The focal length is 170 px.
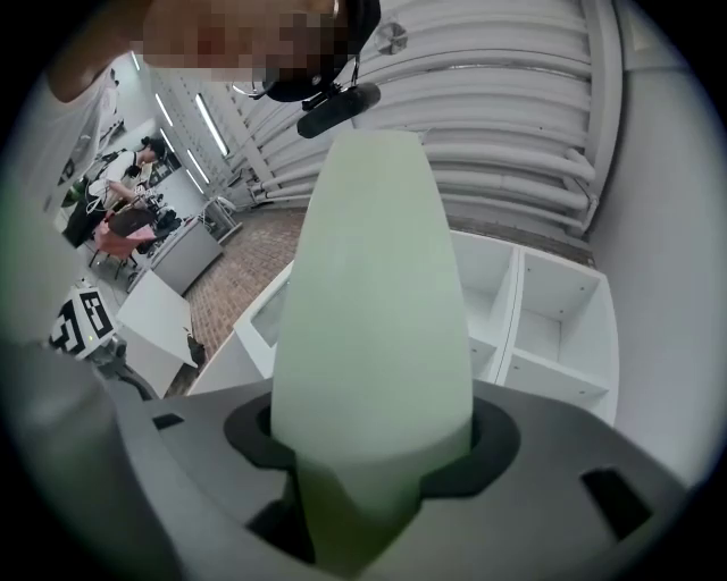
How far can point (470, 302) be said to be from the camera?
584mm

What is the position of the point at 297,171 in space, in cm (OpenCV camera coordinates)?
(-76.5, -127.5, 157.6)

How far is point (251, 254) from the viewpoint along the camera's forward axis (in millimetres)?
1575

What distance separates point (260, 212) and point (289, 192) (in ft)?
4.027

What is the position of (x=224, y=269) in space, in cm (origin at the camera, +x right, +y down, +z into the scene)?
(-161.4, -22.2, 160.3)

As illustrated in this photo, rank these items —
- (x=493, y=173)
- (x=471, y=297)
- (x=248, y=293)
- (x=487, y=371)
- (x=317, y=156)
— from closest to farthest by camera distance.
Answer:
(x=487, y=371) < (x=471, y=297) < (x=493, y=173) < (x=248, y=293) < (x=317, y=156)

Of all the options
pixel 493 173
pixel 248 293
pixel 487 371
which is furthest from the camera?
pixel 248 293

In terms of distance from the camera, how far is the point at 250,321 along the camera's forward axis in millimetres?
491

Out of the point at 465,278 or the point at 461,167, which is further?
the point at 461,167

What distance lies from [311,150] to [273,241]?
118.3 cm

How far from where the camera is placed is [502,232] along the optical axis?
0.907m

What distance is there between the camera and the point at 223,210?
81.47 inches

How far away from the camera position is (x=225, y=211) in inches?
83.13

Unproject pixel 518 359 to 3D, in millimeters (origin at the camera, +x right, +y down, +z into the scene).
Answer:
(290, 135, 253)

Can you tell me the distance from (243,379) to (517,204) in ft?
5.351

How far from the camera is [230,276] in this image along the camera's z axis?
144.5 centimetres

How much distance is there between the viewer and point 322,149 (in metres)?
1.571

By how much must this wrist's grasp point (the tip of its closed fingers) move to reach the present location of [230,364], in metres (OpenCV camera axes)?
(-0.502, 0.228, 0.399)

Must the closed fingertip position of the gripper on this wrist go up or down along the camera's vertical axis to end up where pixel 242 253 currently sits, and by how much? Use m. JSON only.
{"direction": "up", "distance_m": 0.458}

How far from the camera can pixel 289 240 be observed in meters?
1.495

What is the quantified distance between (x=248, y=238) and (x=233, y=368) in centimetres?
199.0

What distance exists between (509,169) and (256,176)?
3778 mm

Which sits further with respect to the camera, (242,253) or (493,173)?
(242,253)

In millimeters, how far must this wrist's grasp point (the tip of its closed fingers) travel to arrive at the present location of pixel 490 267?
580

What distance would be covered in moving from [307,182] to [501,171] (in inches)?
76.34

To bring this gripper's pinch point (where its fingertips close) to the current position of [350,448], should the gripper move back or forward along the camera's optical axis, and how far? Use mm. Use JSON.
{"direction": "back", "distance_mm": 62}

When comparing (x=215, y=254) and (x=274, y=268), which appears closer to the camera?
(x=274, y=268)
